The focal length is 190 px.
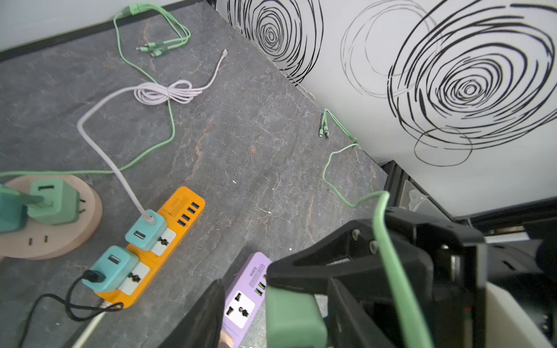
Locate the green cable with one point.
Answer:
(392, 256)

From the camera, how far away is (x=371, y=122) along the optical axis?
57.4 cm

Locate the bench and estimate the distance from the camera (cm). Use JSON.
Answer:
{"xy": [256, 151], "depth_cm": 42.8}

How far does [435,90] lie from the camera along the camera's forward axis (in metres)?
0.45

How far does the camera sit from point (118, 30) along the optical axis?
0.40 metres

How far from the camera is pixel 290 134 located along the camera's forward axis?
48.5 cm

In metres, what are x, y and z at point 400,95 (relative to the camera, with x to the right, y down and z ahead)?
(0.314, -0.193, 0.493)

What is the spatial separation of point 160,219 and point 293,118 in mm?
378

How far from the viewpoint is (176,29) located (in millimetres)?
459

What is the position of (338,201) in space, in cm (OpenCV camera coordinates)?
(14.8, 5.5, 46.8)

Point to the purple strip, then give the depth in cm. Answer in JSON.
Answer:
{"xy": [256, 268], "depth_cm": 31.1}

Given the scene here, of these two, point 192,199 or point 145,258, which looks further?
point 192,199

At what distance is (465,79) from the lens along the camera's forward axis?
412 mm

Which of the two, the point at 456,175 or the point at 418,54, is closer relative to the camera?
the point at 418,54

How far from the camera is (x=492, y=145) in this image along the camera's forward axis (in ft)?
1.50

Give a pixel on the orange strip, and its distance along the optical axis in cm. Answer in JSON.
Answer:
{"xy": [180, 217], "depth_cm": 29.5}

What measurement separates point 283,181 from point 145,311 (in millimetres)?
300

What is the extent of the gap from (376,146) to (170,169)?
57.7cm

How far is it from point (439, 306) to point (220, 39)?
0.62 m

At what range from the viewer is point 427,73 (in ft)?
1.44
